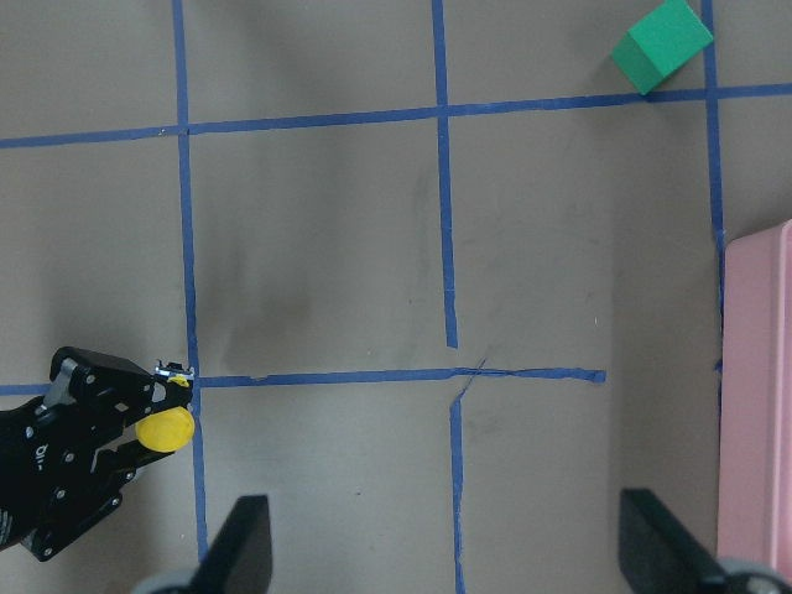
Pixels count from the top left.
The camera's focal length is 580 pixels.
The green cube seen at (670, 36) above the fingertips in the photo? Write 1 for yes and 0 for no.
1
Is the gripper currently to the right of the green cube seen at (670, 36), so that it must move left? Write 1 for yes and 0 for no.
0
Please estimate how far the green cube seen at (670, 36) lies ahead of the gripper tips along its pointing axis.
0.318 m
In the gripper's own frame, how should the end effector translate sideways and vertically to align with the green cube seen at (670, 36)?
right 0.199 m, up 0.233 m
